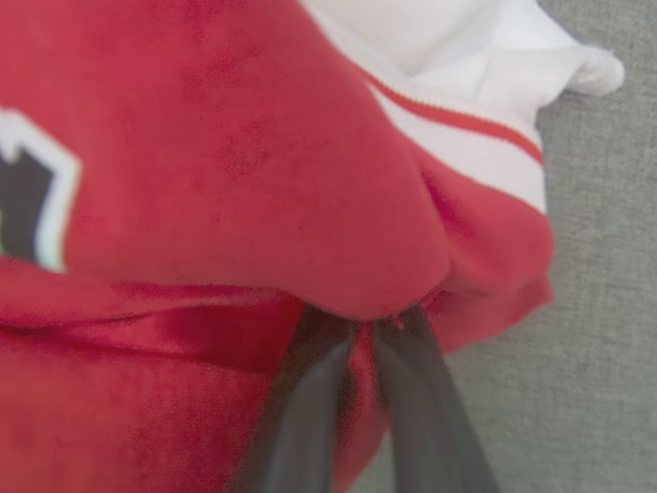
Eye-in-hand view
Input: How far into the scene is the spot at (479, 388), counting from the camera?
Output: ~122 millimetres
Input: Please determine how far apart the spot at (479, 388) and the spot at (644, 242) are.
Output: ~61 millimetres
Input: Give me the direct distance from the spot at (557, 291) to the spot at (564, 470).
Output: ~48 millimetres
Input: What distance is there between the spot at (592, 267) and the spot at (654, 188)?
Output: ~29 millimetres
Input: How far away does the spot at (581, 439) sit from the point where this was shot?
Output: ~118 millimetres
